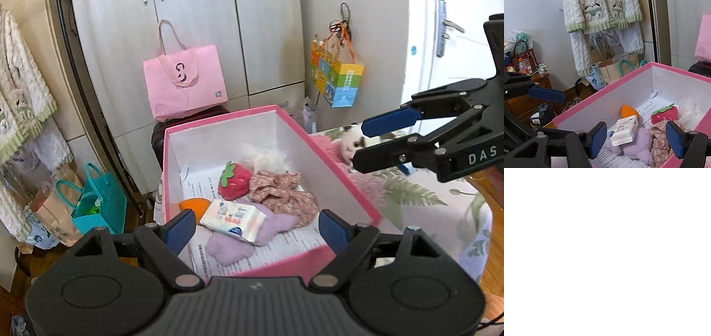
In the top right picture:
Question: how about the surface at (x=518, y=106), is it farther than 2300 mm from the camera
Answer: no

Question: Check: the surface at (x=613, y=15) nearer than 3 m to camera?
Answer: yes

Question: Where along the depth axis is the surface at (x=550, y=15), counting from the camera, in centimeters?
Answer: 147.4 cm

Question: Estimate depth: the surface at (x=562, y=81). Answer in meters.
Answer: 1.767 m

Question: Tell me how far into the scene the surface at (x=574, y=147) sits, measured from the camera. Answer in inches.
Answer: 3.2 in

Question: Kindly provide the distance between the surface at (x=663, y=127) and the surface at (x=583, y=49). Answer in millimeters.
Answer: 973 mm

